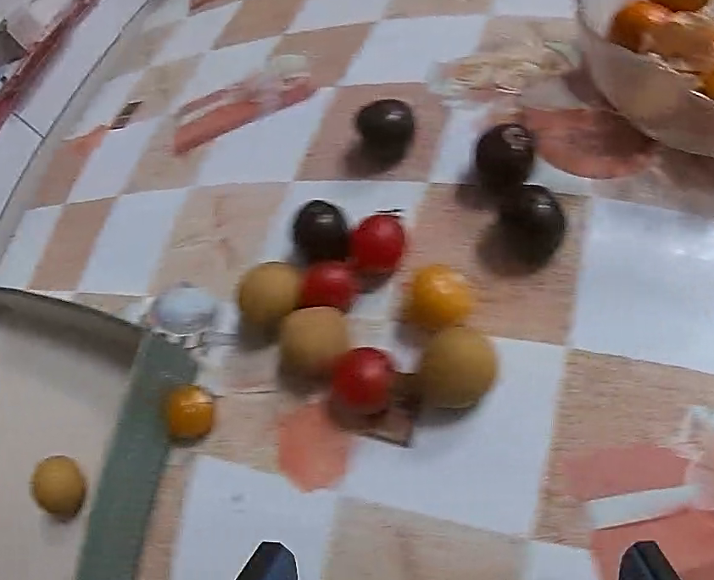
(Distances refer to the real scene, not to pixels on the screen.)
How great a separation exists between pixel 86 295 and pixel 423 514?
0.743 ft

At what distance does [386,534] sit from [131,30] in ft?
1.666

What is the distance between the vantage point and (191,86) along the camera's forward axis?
1.082 ft

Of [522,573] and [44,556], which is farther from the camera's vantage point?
[44,556]

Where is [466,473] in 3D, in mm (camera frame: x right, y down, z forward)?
(34, 58, 156)

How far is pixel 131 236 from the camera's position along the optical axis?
0.911ft

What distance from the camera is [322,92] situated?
0.270 meters

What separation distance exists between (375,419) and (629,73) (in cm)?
15.1

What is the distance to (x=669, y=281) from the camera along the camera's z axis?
0.524 ft

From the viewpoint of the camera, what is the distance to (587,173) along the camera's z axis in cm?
19.1

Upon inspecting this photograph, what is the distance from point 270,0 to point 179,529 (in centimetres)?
35.4

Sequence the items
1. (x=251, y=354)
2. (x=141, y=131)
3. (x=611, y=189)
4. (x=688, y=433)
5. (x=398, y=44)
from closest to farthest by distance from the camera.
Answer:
(x=688, y=433) → (x=611, y=189) → (x=251, y=354) → (x=398, y=44) → (x=141, y=131)

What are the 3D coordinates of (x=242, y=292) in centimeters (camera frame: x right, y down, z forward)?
(-4.3, 0.0, 19.6)

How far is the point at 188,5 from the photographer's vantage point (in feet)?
1.342

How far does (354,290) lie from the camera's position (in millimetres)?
192

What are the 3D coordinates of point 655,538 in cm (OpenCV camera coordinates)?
(8.9, 7.2, 12.4)

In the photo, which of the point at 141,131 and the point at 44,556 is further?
the point at 141,131

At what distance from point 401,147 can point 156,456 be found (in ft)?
0.530

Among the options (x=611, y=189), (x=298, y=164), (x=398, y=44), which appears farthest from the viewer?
(x=398, y=44)

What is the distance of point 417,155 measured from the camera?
0.224m

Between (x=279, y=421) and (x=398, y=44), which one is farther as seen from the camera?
(x=398, y=44)

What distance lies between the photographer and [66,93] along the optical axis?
0.426m

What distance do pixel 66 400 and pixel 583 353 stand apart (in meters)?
0.244
